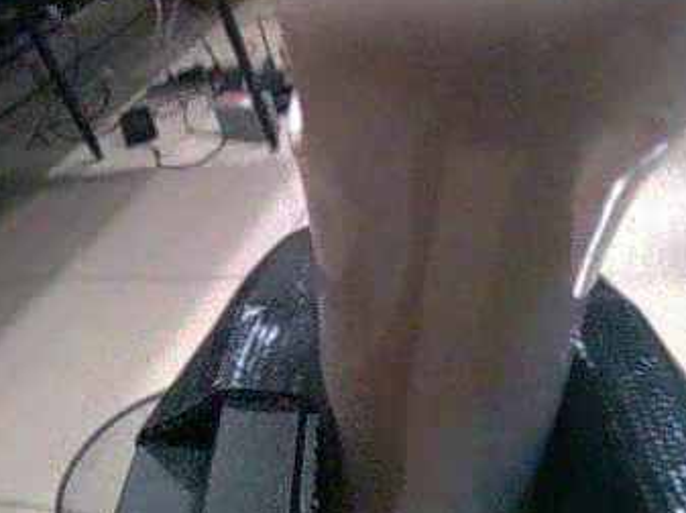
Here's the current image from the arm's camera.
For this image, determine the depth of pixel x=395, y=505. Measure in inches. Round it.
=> 3
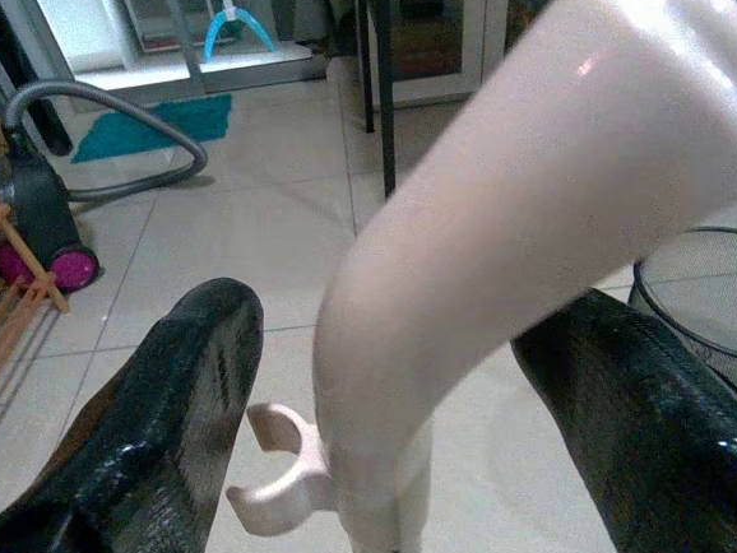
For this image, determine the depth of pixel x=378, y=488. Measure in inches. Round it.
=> 4
